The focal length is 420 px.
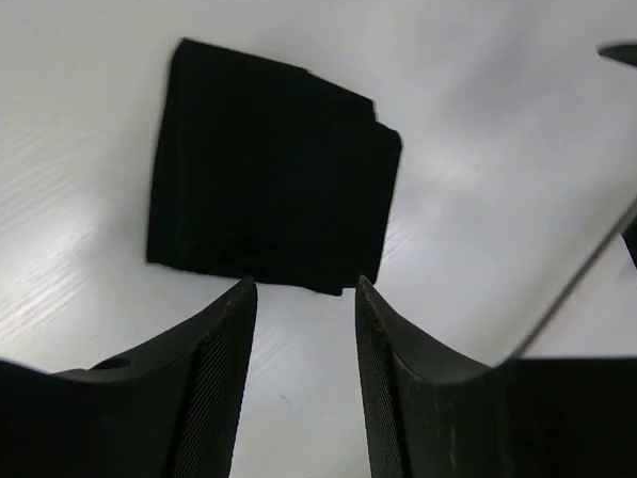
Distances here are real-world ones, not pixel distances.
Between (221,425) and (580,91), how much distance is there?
566 mm

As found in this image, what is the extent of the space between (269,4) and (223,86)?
83 mm

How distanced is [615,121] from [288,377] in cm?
51.1

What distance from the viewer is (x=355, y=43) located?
37.0 cm

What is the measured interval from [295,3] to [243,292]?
303 millimetres

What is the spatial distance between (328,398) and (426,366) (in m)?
0.324

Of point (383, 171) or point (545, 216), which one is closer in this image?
point (383, 171)

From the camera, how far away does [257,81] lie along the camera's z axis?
1.071 ft

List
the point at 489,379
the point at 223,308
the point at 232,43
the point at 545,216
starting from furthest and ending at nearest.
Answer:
the point at 545,216 → the point at 232,43 → the point at 223,308 → the point at 489,379

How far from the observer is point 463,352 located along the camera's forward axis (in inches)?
17.22

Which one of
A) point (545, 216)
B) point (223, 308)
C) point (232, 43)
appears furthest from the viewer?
point (545, 216)

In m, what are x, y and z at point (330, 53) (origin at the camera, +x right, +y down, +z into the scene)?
(0.010, -0.160, 0.360)

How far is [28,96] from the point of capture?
0.274 metres

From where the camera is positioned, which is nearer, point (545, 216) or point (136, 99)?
point (136, 99)

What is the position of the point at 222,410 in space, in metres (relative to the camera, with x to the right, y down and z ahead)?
(-0.022, 0.040, 0.097)

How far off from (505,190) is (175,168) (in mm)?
339

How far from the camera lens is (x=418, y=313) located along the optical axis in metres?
0.411

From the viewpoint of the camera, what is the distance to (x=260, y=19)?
0.334 metres

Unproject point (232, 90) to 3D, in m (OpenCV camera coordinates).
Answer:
(-0.066, -0.114, 0.320)

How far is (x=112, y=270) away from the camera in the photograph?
299 millimetres

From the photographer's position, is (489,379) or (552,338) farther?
(552,338)

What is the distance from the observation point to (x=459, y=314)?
0.433 metres

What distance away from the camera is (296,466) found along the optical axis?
365 millimetres
